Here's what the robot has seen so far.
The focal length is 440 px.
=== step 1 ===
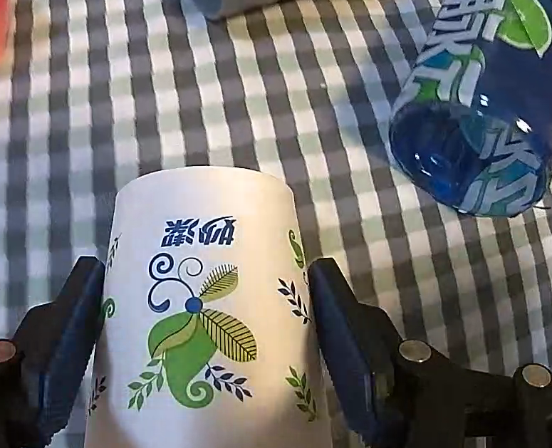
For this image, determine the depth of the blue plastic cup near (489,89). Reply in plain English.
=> The camera sees the blue plastic cup near (489,89) at a depth of 0.123m.
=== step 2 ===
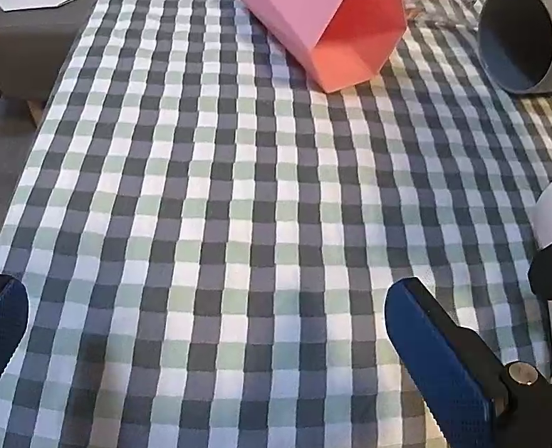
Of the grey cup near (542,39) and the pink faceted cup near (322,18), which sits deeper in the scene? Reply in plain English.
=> Ranking the grey cup near (542,39) and the pink faceted cup near (322,18) by depth, the farther comes out as the grey cup.
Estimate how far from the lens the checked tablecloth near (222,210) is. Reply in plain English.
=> In camera coordinates, the checked tablecloth near (222,210) has a depth of 0.176m.
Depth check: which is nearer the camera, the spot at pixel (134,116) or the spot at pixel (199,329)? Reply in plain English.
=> Of the spot at pixel (134,116) and the spot at pixel (199,329), the camera is closer to the spot at pixel (199,329).
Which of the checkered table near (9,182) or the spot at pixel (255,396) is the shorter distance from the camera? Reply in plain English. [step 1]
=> Between the spot at pixel (255,396) and the checkered table near (9,182), the nearer to the camera turns out to be the spot at pixel (255,396).
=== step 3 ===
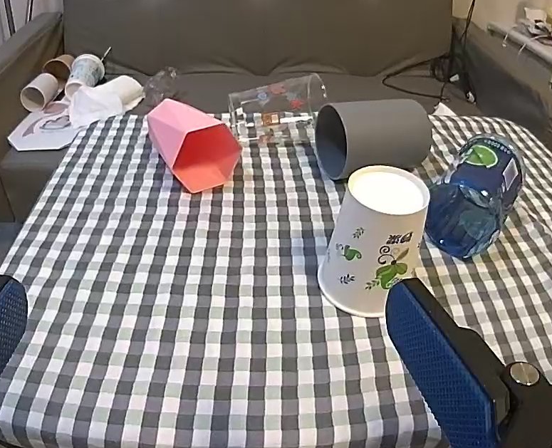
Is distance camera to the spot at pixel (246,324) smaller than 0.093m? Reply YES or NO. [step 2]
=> NO
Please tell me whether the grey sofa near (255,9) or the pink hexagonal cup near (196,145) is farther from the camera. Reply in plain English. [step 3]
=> Of the grey sofa near (255,9) and the pink hexagonal cup near (196,145), the one farther from the camera is the grey sofa.
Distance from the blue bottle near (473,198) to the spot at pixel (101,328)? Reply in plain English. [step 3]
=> The actual distance between the spot at pixel (101,328) and the blue bottle near (473,198) is close to 0.273m.
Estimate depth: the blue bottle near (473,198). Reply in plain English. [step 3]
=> The blue bottle near (473,198) appears at a camera distance of 0.302m.
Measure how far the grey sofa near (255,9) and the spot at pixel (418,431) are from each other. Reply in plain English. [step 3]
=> distance from the grey sofa near (255,9) to the spot at pixel (418,431) is roughly 1.122m
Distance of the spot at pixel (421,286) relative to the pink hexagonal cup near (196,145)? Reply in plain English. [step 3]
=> The estimated distance from the spot at pixel (421,286) to the pink hexagonal cup near (196,145) is 0.286m.
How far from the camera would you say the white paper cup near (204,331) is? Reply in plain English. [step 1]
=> Along the camera's viewing axis, the white paper cup near (204,331) is 0.089m out.
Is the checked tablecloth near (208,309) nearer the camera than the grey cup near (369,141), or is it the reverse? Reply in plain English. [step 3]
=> The nearer to the camera, of the checked tablecloth near (208,309) and the grey cup near (369,141), is the checked tablecloth.
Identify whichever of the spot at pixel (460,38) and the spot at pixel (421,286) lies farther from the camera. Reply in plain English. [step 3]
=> Looking at the spot at pixel (460,38) and the spot at pixel (421,286), the one further back is the spot at pixel (460,38).
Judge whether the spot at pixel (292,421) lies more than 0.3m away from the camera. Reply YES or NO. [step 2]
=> NO
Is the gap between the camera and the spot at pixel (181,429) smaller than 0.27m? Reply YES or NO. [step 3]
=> YES
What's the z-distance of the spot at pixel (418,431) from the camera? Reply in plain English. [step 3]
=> By my estimate, the spot at pixel (418,431) is 0.223m from the camera.
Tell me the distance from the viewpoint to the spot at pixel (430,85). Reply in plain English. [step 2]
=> The camera's distance to the spot at pixel (430,85) comes out to 0.244m.
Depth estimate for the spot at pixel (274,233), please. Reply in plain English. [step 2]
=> The camera is separated from the spot at pixel (274,233) by 0.174m.
